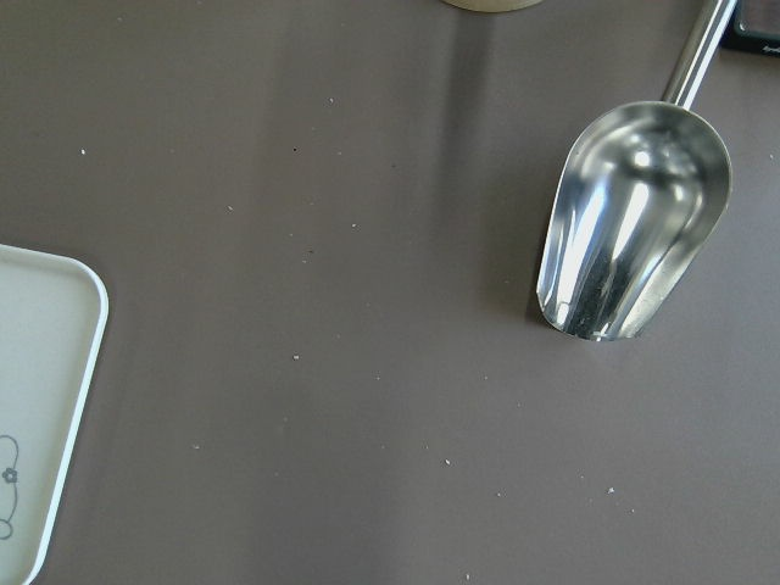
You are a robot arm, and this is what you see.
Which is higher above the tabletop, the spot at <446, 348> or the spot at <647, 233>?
spot at <647, 233>
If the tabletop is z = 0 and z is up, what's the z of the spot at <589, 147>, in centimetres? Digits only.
3.5
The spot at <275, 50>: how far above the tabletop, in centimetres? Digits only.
0.0
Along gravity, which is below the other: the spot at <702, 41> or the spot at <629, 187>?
spot at <629, 187>
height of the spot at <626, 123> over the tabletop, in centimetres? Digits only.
3.7
